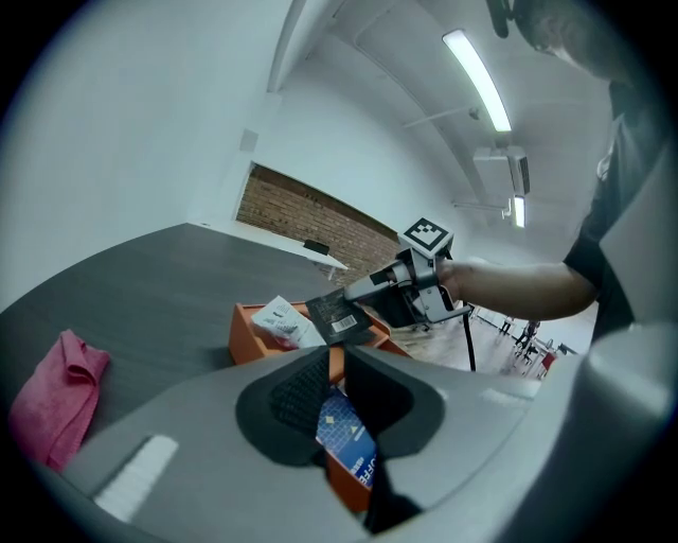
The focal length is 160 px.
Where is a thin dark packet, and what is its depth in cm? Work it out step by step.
Location: (337, 319)
Opposite edges: (325, 296), (352, 337)
Span in the image = √((352 − 325)² + (337 − 296)²) = 49 px
Real span ≈ 7.3 cm
Distance from the camera = focal length × real span ÷ span in the image = 160 × 7.3 ÷ 49 = 23.8 cm
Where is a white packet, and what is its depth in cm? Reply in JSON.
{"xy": [292, 331], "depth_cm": 15.8}
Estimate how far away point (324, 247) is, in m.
1.455
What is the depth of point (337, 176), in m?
1.678
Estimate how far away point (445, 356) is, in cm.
180.2
